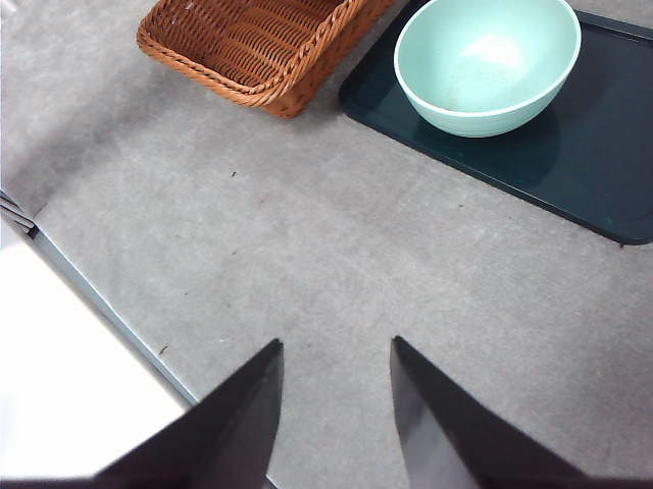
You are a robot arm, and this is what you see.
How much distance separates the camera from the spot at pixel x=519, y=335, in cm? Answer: 29 cm.
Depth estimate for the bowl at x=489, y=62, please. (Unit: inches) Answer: 14 in.
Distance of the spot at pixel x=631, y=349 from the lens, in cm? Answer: 27 cm.
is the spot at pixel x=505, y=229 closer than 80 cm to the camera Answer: Yes.
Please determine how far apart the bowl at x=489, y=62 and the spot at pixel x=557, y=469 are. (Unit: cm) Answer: 36 cm.
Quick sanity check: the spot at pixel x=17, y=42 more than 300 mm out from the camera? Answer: Yes.
